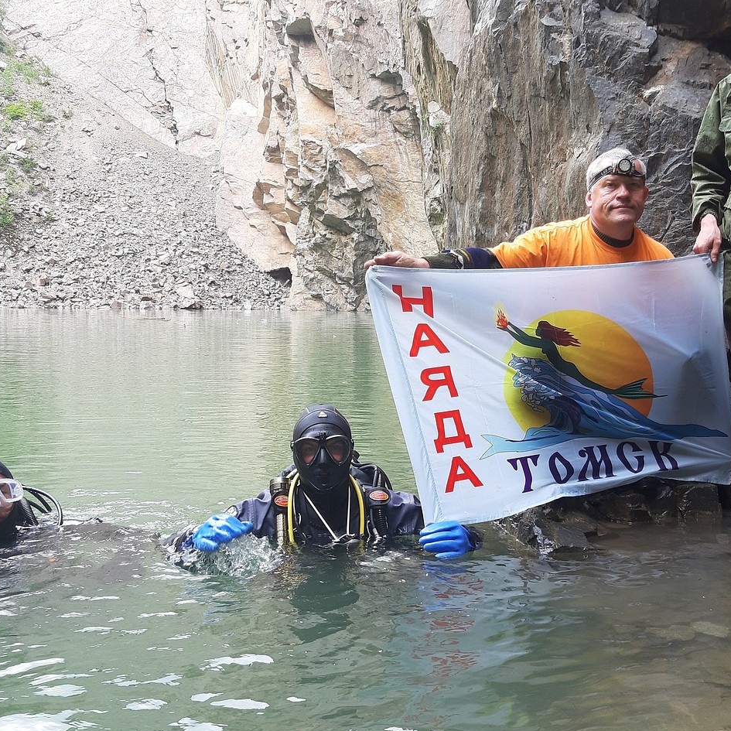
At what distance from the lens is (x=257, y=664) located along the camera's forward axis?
3.19m

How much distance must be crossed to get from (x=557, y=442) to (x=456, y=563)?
0.86 meters

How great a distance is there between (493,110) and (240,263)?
39.4 metres

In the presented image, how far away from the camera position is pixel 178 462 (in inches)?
315

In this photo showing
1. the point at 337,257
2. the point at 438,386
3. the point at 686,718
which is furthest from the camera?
the point at 337,257

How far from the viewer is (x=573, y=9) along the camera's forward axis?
7.88m

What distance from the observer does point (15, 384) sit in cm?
1244

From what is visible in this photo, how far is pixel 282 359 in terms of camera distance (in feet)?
54.4

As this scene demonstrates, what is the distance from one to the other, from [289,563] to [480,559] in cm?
105

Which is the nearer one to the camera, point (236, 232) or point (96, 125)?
point (236, 232)

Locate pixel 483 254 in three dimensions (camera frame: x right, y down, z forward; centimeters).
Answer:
(67, -63, 464)

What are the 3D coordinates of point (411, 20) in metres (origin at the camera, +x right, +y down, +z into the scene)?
(1.22, -9.05, 21.60)

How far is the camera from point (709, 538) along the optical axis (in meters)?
4.38

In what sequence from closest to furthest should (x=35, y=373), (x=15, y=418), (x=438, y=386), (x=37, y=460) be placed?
(x=438, y=386), (x=37, y=460), (x=15, y=418), (x=35, y=373)

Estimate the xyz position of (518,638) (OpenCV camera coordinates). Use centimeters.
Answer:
(62, 111, 330)

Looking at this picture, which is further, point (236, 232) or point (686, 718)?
point (236, 232)

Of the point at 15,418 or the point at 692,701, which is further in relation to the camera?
the point at 15,418

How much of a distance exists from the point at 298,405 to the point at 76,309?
3399 cm

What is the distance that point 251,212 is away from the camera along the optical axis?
48873mm

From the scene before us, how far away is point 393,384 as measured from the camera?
4.32m

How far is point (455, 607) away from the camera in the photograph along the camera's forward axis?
3748 millimetres

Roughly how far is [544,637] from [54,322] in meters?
29.1

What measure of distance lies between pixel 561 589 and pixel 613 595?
25 centimetres
